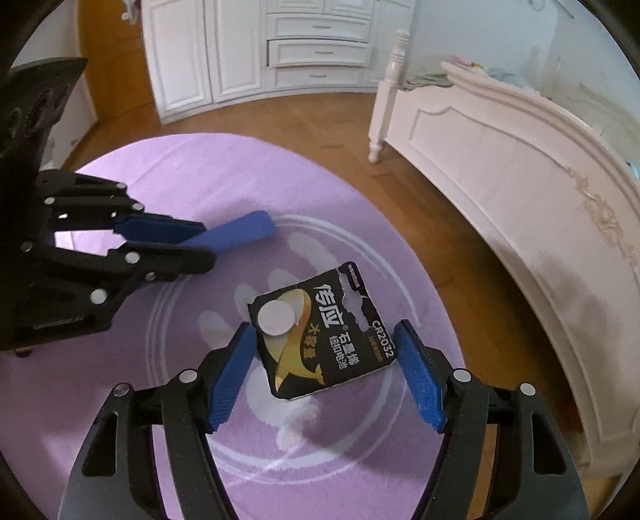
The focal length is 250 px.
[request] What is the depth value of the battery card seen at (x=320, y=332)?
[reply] 120 mm.
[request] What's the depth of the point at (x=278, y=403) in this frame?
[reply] 104 mm.
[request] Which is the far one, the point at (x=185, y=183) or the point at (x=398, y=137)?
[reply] The point at (x=398, y=137).
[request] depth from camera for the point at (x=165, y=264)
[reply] 105 mm.
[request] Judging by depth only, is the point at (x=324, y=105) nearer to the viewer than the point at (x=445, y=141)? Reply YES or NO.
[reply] NO.
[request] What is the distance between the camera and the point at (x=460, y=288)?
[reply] 800 mm.
